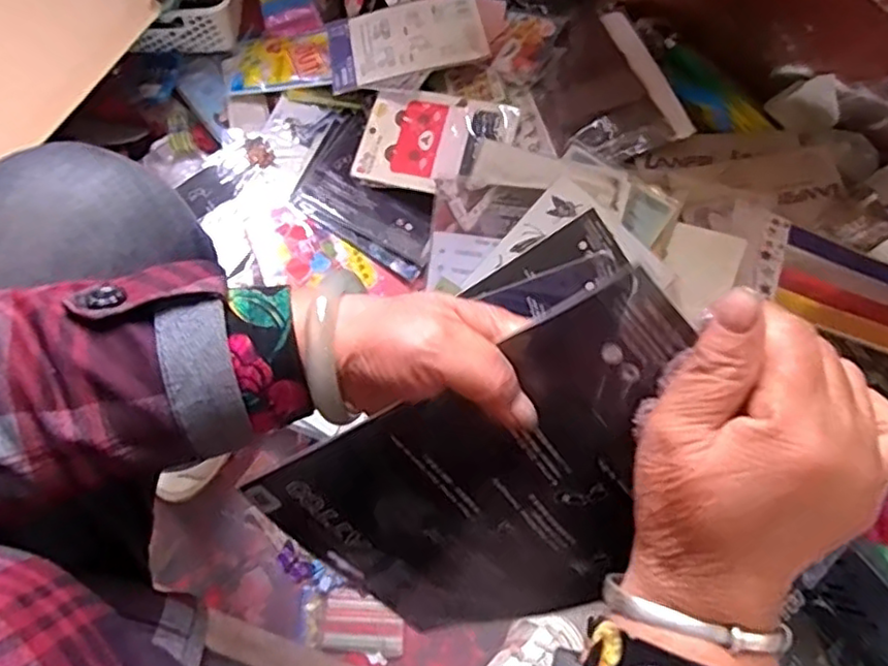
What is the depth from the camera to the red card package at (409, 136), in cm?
79.7
